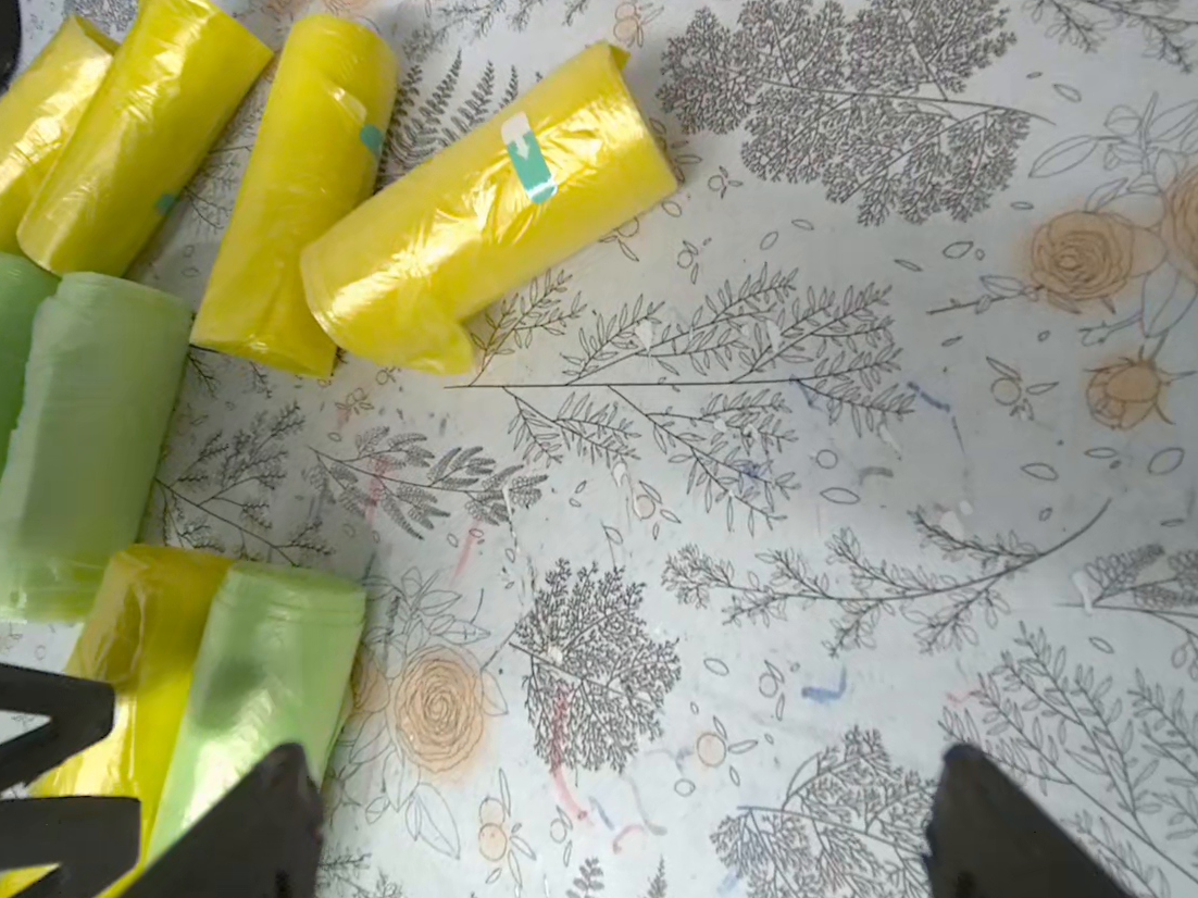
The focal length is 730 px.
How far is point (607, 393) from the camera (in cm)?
26.3
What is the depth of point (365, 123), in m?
0.29
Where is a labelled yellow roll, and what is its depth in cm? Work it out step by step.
Location: (557, 170)
Endpoints: (339, 345), (642, 114)
Size in the image = √((642 - 339)² + (345 - 114)²) = 381 px
Actual size ≈ 12.7 cm
Distance from the camera = focal length × actual size / size in the image = 730 × 12.7 / 381 = 24.3 cm
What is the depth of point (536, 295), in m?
0.28
